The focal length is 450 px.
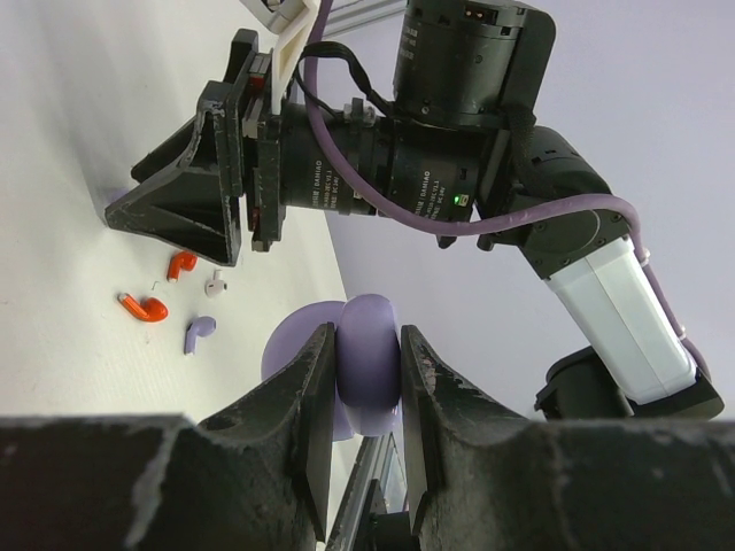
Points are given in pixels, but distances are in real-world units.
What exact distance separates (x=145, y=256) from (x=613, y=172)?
753 mm

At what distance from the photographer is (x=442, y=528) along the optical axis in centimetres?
7.3

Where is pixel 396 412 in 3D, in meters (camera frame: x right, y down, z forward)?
(0.007, 0.044, 0.142)

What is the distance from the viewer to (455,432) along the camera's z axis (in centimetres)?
6.4

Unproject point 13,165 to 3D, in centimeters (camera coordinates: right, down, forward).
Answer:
(-17.2, -5.2, 21.1)

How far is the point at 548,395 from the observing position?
429mm

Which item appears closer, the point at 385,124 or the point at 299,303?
the point at 385,124

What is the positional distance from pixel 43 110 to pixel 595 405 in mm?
445

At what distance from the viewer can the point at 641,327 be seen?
30.6cm

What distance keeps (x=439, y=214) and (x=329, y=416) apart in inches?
6.35

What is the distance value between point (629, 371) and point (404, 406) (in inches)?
10.93

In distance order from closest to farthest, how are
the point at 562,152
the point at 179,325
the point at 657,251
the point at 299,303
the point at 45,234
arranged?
the point at 45,234
the point at 562,152
the point at 179,325
the point at 299,303
the point at 657,251

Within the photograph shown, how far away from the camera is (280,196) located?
241 mm

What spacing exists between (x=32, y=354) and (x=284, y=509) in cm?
19.7

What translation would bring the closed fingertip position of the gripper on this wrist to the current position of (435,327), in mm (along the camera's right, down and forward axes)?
(117, 81, 697)

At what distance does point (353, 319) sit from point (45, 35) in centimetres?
25.7

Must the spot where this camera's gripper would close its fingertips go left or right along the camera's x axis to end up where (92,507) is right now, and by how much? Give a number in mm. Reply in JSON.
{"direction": "left", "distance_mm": 17}

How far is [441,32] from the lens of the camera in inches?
7.79

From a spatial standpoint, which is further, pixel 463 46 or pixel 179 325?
pixel 179 325

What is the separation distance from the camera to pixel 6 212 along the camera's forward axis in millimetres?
203

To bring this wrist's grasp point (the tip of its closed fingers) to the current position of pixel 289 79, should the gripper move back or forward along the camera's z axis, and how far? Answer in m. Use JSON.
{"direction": "forward", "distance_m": 0.056}

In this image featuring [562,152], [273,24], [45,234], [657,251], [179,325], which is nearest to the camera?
[273,24]

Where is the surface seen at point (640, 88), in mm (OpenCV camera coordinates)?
(444, -310, 740)

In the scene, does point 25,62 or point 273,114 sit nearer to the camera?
point 273,114

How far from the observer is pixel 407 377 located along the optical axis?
0.404ft

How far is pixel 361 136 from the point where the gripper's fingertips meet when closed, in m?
0.124

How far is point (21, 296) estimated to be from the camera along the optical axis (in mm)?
200
